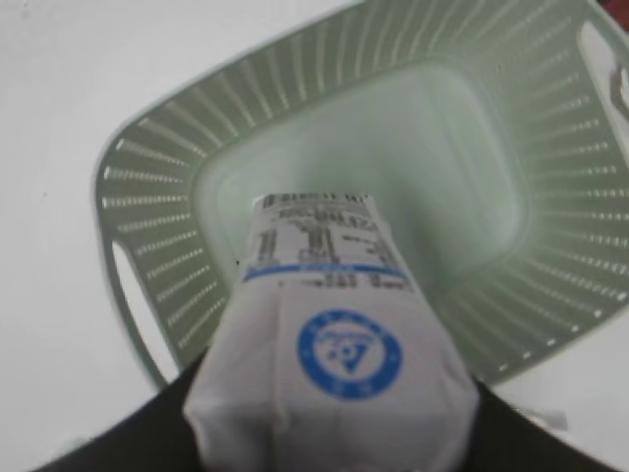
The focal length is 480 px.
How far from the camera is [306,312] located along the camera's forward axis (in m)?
0.074

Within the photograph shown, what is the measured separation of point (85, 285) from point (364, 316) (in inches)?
9.70

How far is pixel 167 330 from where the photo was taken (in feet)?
0.679

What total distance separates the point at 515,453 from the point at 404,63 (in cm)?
23.5

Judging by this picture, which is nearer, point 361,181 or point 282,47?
point 282,47

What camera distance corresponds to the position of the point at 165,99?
18.2cm

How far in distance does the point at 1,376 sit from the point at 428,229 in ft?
0.846

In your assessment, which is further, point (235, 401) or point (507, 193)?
point (507, 193)

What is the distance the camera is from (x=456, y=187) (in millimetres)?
279

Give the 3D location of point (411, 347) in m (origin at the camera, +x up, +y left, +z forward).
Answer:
(-0.019, -0.014, 0.070)

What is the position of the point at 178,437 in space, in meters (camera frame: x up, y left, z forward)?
(-0.031, 0.020, 0.069)

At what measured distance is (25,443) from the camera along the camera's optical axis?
0.915 feet

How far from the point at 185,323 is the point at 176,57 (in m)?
0.148

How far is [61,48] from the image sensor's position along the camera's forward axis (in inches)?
10.61

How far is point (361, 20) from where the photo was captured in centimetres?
19.6

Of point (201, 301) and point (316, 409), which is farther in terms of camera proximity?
point (201, 301)

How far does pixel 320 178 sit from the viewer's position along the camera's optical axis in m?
0.276

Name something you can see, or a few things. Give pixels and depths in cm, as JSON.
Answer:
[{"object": "milk", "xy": [329, 339], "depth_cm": 7.0}, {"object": "basket", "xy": [550, 197], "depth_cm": 26.0}]
